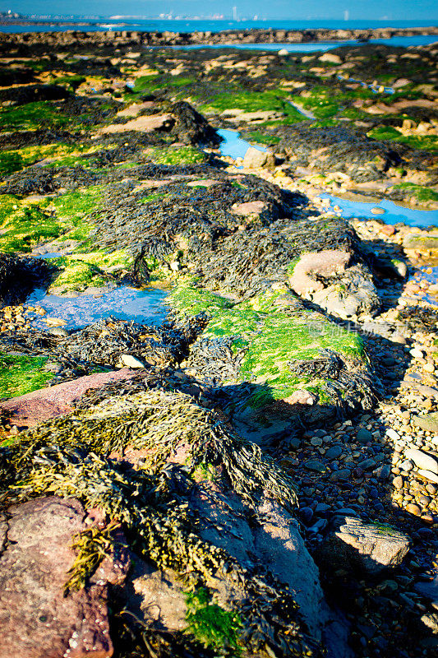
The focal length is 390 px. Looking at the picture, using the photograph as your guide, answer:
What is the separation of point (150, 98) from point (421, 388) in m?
20.5

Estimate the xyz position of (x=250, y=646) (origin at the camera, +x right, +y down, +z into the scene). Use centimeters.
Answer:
(15, 157, 195)

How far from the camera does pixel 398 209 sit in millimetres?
10078

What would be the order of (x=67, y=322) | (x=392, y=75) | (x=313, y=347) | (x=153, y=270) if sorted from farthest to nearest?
(x=392, y=75) > (x=153, y=270) > (x=67, y=322) > (x=313, y=347)

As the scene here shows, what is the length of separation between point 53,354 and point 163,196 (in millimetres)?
5666

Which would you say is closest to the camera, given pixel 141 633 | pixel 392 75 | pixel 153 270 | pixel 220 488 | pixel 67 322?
pixel 141 633

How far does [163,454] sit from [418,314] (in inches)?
199

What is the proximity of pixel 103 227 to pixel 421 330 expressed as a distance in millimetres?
6589

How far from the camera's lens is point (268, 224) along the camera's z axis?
324 inches

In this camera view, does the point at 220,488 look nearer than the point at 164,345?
Yes

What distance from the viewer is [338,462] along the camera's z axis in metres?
3.90

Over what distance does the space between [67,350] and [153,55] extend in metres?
40.2

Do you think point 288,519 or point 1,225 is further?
point 1,225

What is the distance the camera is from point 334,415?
14.1ft

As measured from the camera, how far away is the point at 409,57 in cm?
2894

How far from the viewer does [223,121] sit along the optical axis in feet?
57.9

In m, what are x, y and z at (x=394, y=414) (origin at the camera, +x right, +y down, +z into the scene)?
(2.00, 0.97, 4.46)

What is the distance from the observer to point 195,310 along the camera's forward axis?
5.93 meters

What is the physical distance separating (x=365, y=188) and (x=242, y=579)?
11336 mm

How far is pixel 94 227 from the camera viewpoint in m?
8.70

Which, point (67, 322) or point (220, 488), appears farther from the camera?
point (67, 322)

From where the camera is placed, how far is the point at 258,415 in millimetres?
4277

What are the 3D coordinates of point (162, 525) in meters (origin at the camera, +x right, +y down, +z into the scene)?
(-0.33, 1.15, 2.29)
